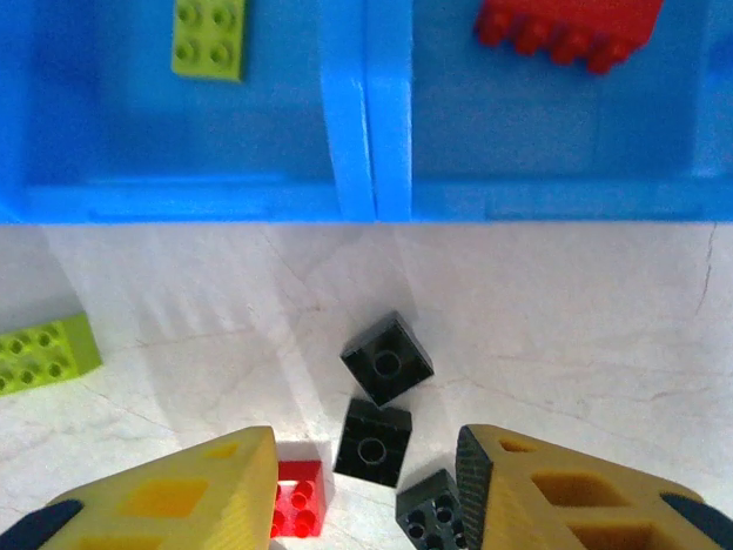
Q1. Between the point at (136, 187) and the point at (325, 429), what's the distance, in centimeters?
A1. Around 14.9 cm.

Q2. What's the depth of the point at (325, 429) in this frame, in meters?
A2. Around 0.243 m.

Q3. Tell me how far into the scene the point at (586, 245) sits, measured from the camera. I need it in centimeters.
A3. Around 21.9 cm.

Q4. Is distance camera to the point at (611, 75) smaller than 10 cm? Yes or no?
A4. No.

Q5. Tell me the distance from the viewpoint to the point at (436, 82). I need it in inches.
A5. Around 8.3 in.

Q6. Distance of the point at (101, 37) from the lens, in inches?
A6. Around 8.6 in.

